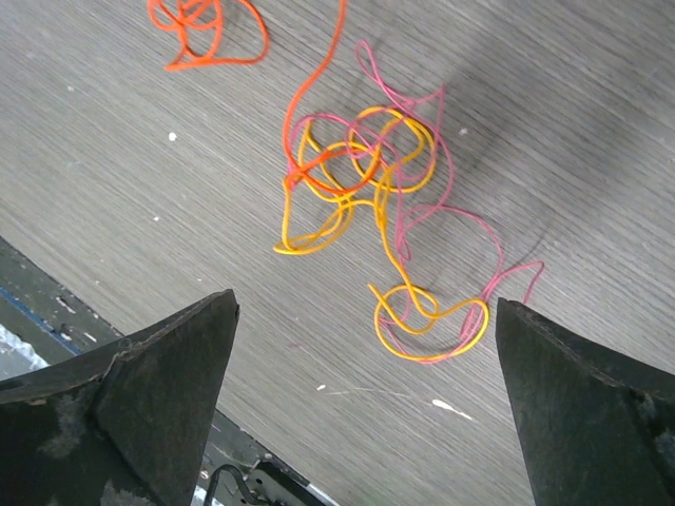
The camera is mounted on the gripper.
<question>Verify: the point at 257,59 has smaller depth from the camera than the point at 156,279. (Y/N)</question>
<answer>Y</answer>
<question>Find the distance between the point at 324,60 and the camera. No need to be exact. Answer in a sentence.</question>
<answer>It's roughly 222 mm from the lens.</answer>
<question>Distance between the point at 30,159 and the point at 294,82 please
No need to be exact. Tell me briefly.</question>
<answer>About 234 mm.</answer>
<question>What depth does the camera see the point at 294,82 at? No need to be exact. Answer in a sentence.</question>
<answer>Its depth is about 233 mm.</answer>
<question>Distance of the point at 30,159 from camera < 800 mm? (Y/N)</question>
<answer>Y</answer>
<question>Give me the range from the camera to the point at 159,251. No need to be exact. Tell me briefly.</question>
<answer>Roughly 328 mm.</answer>
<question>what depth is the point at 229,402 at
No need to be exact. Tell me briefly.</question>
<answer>Depth: 365 mm.</answer>
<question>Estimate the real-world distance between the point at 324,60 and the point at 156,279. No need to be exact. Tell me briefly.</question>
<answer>Straight line: 207 mm.</answer>
